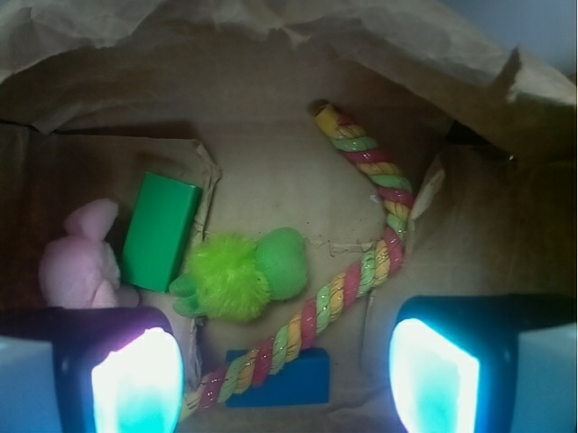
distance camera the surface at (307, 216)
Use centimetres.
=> 18.1
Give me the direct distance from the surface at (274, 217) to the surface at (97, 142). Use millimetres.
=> 117
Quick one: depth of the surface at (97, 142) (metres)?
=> 0.176
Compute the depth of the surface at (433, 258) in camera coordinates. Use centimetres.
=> 18.1
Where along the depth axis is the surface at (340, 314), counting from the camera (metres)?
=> 0.178
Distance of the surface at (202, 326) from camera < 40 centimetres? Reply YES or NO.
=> YES
